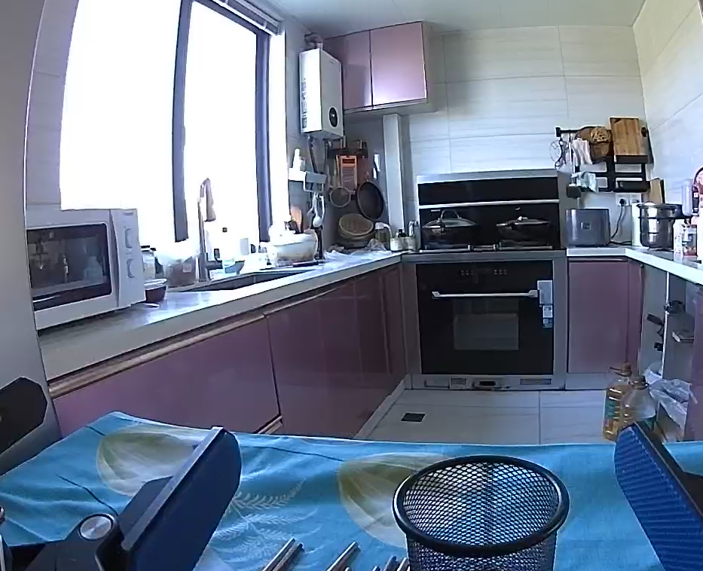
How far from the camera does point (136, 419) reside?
1.808 feet

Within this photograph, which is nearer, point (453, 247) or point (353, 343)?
point (353, 343)

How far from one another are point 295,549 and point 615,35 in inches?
128.24

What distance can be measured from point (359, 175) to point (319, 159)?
1.097 ft

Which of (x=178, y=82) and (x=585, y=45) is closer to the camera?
(x=178, y=82)

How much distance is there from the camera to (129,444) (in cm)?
48.1

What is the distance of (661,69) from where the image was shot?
1.914 metres

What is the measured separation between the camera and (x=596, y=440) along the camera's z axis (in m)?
1.674

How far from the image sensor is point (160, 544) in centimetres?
7.5

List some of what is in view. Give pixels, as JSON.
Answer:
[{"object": "black wire-mesh cup", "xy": [481, 558]}]

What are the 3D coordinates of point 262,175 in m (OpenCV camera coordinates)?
(-0.501, -0.606, 2.487)

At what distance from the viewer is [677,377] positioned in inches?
54.89

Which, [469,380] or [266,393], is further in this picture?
[469,380]

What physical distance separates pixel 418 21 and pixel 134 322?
8.359 feet

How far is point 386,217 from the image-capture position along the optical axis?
3.004 m

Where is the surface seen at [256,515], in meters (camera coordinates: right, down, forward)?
(-0.086, 0.191, 0.352)

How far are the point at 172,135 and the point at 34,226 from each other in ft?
3.763

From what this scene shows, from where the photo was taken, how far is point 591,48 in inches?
95.68
